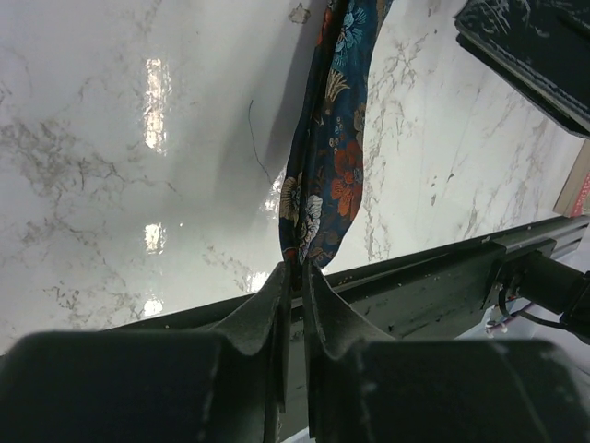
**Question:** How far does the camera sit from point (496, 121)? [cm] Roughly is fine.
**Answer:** ~29cm

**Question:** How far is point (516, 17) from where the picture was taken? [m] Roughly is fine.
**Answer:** ~0.14m

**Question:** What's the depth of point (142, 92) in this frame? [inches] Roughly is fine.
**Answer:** ~5in

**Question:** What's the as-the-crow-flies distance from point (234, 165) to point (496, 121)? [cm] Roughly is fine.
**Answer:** ~24cm

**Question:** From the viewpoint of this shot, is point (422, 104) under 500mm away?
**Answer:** Yes

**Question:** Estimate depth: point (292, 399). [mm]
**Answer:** ~263mm

